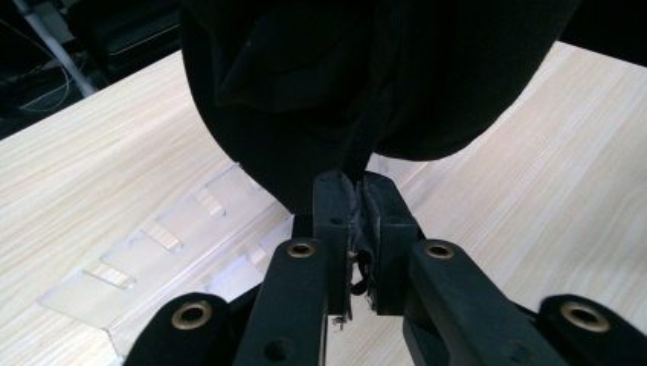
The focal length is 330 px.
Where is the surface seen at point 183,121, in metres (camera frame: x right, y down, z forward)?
(-0.167, -0.074, 0.395)

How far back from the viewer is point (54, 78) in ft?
5.582

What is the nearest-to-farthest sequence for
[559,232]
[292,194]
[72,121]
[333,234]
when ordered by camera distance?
[333,234], [292,194], [559,232], [72,121]

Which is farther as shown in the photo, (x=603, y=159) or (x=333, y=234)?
(x=603, y=159)

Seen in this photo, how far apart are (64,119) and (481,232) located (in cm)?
49.8

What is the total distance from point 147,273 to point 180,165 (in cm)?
13.9

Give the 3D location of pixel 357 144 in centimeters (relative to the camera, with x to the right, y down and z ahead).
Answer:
(1.1, -1.2, 10.5)

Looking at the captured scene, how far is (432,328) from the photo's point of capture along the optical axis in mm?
74

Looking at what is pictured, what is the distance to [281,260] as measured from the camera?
70 mm

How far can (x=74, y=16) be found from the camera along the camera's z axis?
1.045 meters

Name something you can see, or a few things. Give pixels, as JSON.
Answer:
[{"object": "pouch", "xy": [366, 78]}]

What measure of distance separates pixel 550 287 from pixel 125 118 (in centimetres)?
47.2

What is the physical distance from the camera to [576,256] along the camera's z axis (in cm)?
25.3

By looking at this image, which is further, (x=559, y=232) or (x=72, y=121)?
(x=72, y=121)

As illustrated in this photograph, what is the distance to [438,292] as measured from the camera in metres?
0.062

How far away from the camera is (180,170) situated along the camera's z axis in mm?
347

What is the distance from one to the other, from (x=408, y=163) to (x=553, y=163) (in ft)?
0.439

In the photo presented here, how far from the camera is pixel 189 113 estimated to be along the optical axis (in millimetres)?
404
